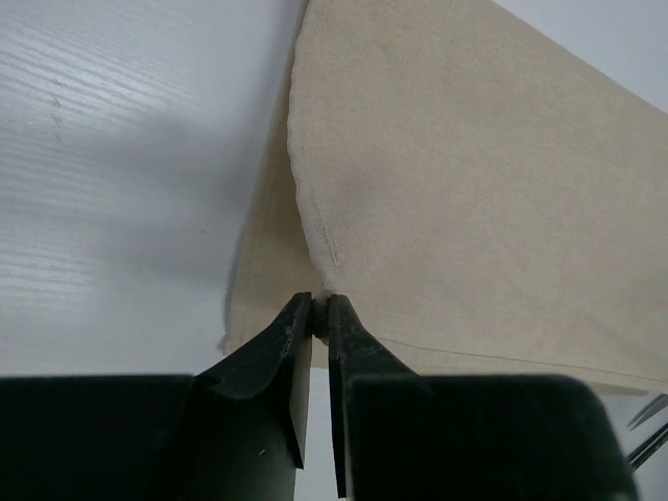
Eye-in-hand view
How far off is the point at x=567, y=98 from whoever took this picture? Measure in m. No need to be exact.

0.29

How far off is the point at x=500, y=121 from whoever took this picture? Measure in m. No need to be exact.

0.27

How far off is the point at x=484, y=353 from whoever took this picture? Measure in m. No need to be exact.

0.32

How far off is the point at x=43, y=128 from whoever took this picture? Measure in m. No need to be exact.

0.18

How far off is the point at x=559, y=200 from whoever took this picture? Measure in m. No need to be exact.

0.31

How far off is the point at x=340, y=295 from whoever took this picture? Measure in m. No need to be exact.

0.14

